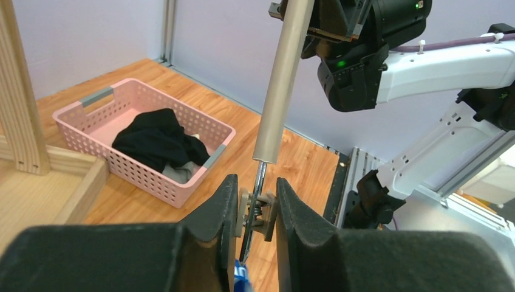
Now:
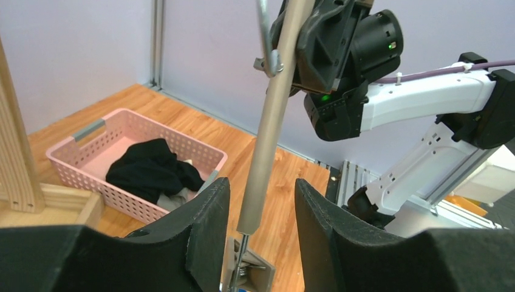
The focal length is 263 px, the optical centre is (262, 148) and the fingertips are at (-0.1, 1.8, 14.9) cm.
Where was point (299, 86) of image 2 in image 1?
[317, 33]
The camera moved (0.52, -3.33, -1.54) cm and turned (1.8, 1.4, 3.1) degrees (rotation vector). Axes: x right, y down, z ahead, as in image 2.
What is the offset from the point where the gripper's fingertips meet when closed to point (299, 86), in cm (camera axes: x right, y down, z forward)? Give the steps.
Same point in image 1: (317, 33)
Lens distortion: small
Without the rotation = (317, 33) rotated by (-1.8, -1.4, -3.1) degrees = (304, 41)
Parallax in y = 41 - 86 = -45 px
Pixels from centre = 41 - 148 = -107 px
Depth = (focal length * move down - pixels from centre * move ahead) / parallax = (263 * (-3.33) - (-107) * (-1.54)) / (-45) = (-875.79 - 164.78) / (-45) = -1040.57 / (-45) = 23.1 cm
Right of the camera = (x - centre x) * depth / focal length = (299 - 262) * 23.1 / 263 = 3.2 cm
Down from the camera = (y - centre y) * depth / focal length = (86 - 148) * 23.1 / 263 = -5.4 cm
From the fingertips = (right, down, depth) - fingertips = (3.2, -5.4, 23.1) - (-0.1, 1.8, 14.9) = (3.3, -7.2, 8.2) cm
Between the fingers? no
